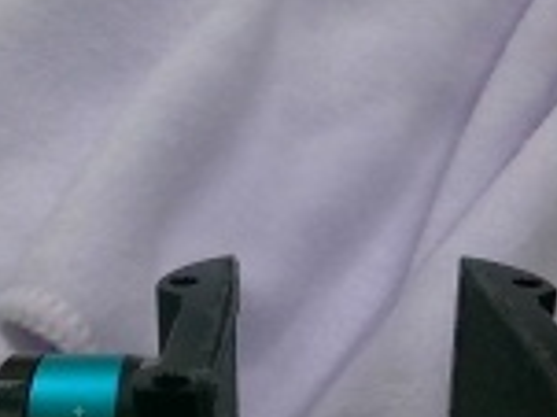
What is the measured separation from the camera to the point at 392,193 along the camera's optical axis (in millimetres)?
211

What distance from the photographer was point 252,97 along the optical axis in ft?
0.69

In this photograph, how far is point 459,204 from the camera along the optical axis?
0.20 m

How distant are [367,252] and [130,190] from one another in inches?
2.43

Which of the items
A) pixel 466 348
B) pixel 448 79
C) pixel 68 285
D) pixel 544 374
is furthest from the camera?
pixel 448 79

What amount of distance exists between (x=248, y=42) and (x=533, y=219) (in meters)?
0.08

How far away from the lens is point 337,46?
230 mm

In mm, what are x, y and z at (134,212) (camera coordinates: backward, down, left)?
(-178, 1, 32)

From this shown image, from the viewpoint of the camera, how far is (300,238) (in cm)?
19.7

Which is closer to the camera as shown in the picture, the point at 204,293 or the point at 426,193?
the point at 204,293

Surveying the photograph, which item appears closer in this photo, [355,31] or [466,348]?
[466,348]

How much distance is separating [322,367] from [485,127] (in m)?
0.08

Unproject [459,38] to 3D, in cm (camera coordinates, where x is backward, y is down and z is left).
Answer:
(-23.7, -4.8, -5.2)

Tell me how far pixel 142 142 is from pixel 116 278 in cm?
3.4

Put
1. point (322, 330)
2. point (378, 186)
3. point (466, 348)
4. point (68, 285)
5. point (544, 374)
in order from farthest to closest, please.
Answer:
point (378, 186) > point (322, 330) > point (68, 285) > point (466, 348) > point (544, 374)

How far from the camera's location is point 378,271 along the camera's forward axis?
200 millimetres

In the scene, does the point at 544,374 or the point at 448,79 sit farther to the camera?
the point at 448,79

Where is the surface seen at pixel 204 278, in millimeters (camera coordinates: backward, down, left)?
(-103, 9, 10)

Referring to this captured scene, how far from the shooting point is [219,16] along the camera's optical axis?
0.21 metres

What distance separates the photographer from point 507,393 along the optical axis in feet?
0.29

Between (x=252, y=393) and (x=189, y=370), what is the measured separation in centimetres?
10.6

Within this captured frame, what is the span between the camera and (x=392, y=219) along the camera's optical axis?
20.8 cm

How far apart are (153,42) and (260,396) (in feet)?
0.31
